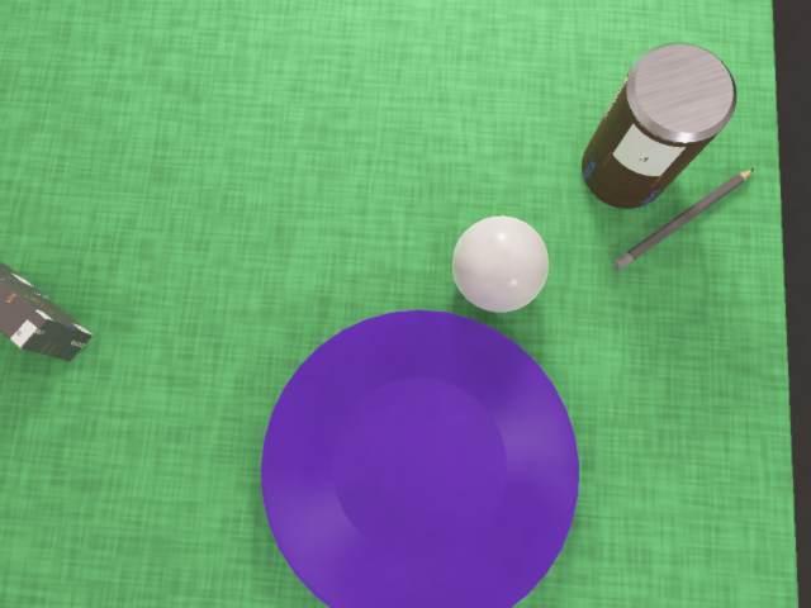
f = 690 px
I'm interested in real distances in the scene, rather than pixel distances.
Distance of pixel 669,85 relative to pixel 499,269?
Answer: 15cm.
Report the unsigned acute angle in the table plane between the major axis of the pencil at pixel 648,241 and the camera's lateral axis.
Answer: 35 degrees.
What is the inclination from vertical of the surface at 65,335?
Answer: 0 degrees.
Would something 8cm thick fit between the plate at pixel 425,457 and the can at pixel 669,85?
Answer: Yes.
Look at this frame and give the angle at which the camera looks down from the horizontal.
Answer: 78 degrees.
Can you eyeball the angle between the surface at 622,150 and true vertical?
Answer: 0 degrees.
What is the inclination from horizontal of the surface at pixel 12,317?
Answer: 0 degrees.
